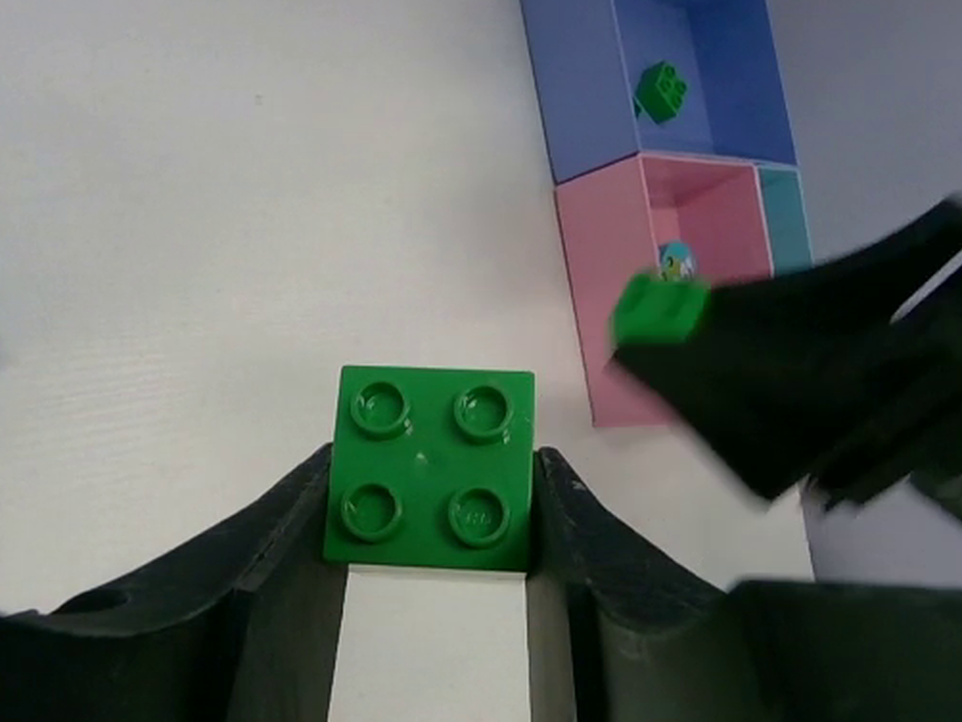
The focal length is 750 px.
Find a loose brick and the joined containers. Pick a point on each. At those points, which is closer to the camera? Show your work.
Loose brick: at (662, 92), depth ≈ 56.7 cm
Joined containers: at (658, 165), depth ≈ 47.9 cm
Comparison: 47.9 < 56.7
Closer to the camera: joined containers
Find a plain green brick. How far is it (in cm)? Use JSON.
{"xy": [432, 462], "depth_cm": 11.7}
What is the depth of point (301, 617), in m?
0.102
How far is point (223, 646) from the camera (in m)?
0.069
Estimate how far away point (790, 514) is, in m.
0.672
